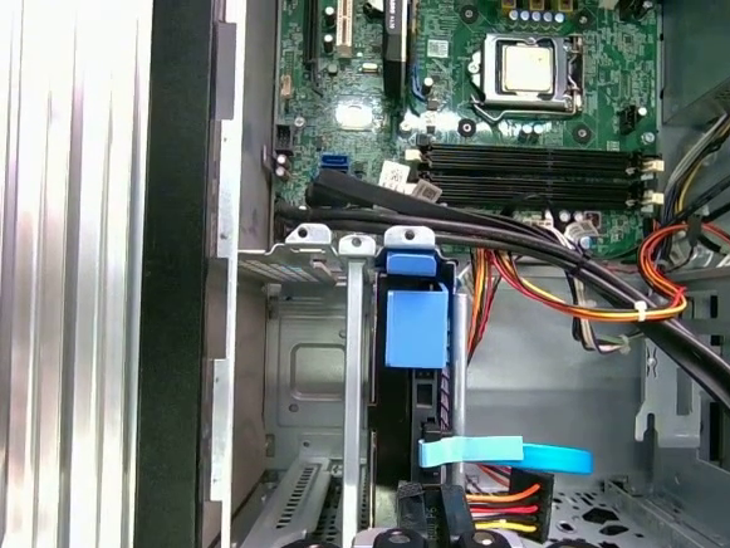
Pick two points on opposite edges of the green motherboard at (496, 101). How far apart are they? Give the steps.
Real size ≈ 24.4 cm
Opposite edges: (278, 101), (656, 101)
Size in pixels = 656 - 278 = 378 px
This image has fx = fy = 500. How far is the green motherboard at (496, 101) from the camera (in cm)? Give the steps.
Depth = focal length · real size / size in pixels = 500 · 24.4 / 378 = 32.3 cm
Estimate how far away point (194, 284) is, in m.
0.15
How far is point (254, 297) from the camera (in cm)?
28.4
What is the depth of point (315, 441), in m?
0.32
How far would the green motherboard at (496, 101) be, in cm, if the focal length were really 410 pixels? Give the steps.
Depth = focal length · real size / size in pixels = 410 · 24.4 / 378 = 26.5 cm
